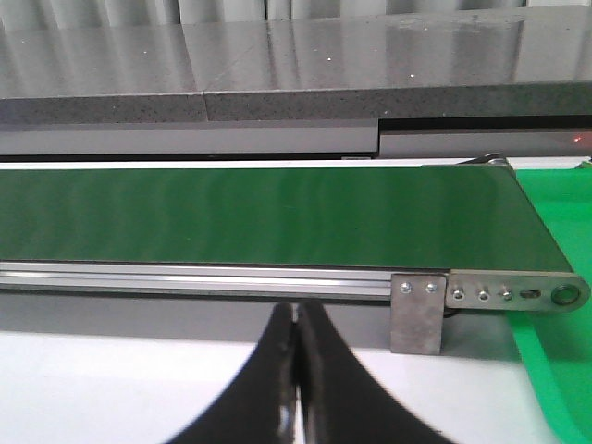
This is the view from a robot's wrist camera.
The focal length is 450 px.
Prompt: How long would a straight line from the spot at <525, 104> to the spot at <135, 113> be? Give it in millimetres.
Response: 487

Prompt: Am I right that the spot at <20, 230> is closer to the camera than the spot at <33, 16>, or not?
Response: yes

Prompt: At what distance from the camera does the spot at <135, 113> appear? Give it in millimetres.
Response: 604

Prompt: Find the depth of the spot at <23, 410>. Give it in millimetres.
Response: 304

